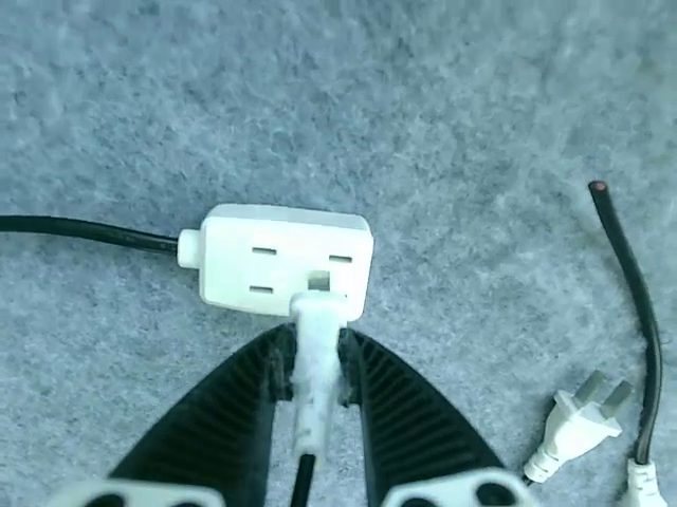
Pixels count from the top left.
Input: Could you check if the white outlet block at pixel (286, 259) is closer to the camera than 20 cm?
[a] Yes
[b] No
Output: [a]
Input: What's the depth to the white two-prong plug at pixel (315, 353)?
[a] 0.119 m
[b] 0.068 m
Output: [a]
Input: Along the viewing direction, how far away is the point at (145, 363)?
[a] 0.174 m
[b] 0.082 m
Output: [a]
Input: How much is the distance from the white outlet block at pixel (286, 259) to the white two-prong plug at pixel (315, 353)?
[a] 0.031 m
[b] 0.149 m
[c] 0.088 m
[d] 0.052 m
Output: [a]
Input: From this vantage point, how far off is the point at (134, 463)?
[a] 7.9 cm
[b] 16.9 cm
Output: [a]
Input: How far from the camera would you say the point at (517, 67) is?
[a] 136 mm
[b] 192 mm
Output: [a]
